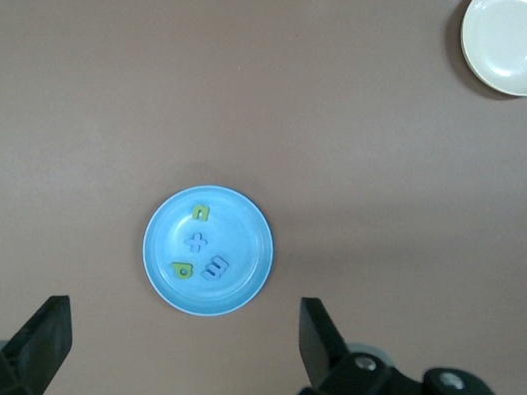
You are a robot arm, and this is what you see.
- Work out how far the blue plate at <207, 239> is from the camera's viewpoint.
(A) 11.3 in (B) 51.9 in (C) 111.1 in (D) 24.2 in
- (D)
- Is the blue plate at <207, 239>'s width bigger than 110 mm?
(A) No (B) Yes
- (B)
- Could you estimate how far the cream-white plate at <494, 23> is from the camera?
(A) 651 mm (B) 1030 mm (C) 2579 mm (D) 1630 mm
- (A)
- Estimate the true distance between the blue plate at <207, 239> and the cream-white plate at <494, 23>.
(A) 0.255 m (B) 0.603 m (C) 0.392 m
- (B)
